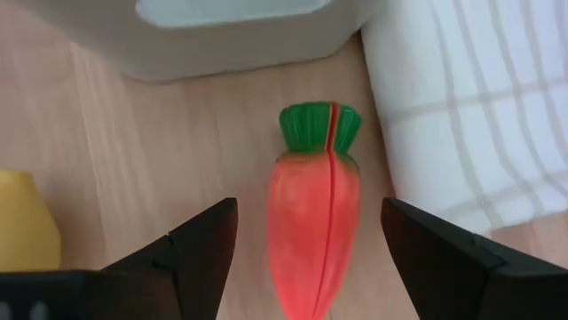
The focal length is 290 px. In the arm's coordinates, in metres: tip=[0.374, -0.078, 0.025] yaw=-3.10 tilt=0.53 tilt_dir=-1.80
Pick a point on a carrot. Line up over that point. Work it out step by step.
Carrot: at (315, 223)
Where the gripper would land: (312, 213)
Offset right in the picture ≈ -0.001 m
Offset up in the picture ≈ -0.004 m
Picture right, in the arm's axes = (cos(yaw), sin(yaw)) = (cos(-3.10), sin(-3.10)) = (-0.999, -0.042)
Picture up, in the arm's axes = (-sin(yaw), cos(yaw)) = (0.042, -0.999)
Move = offset right * picture right + offset up * picture up = -0.001 * (-0.999, -0.042) + (-0.004) * (0.042, -0.999) = (0.001, 0.004) m
New position = tip + move = (0.374, -0.078) + (0.001, 0.004) = (0.375, -0.074) m
Length of the move = sqrt(0.001^2 + 0.004^2) = 0.004 m
Already lined up (within 0.02 m)? 0.004 < 0.02, so yes
